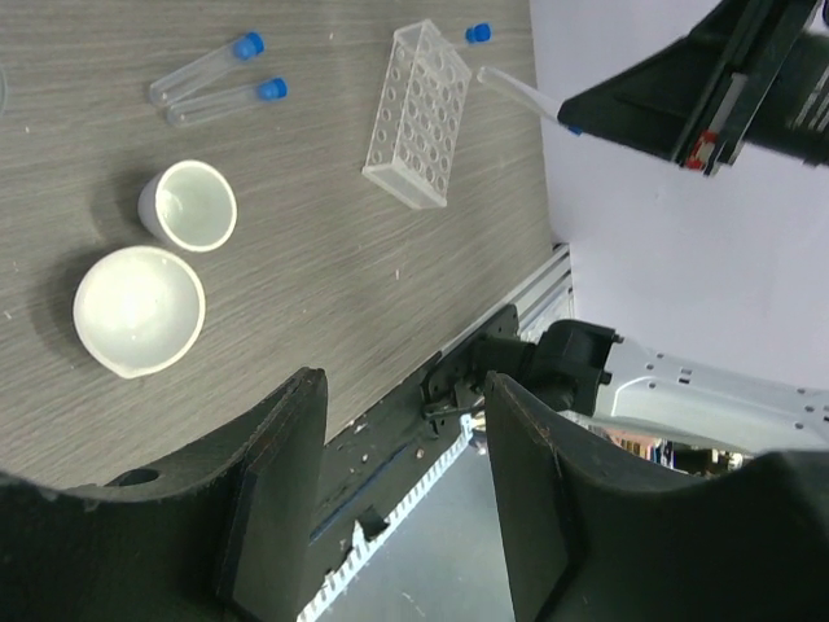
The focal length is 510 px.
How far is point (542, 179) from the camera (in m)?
0.699
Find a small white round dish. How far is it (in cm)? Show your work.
Position in the image: (139, 301)
Edge pixels: (93, 356), (185, 263)
Span in the image = √((185 − 93)² + (356 − 263)²) = 131 px
Actual span ≈ 6.4 cm
Depth = focal length × actual span / span in the image = 510 × 6.4 / 131 = 24.9 cm
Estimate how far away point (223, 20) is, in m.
0.304
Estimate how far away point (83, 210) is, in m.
0.252
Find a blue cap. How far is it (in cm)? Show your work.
Position in the image: (249, 46)
Edge pixels: (233, 54), (262, 39)
Span in the image = √((262 − 233)² + (54 − 39)²) = 33 px
Actual span ≈ 2.1 cm
Depth = focal length × actual span / span in the image = 510 × 2.1 / 33 = 32.5 cm
